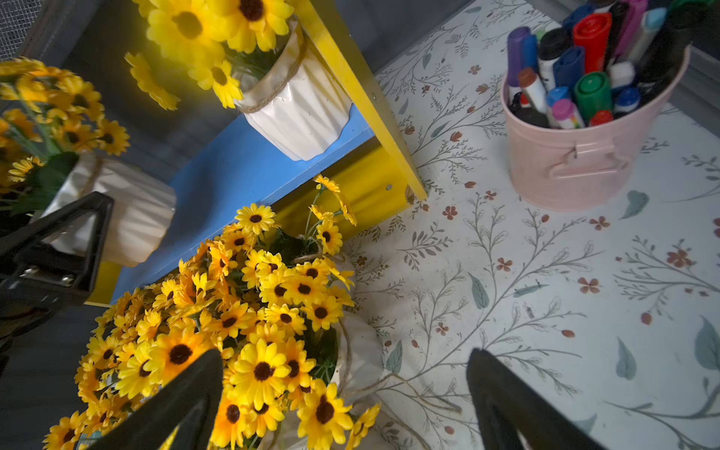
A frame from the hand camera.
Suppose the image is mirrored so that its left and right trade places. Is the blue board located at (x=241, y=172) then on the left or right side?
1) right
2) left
1
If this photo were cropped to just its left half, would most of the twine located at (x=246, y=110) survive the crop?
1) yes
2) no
1
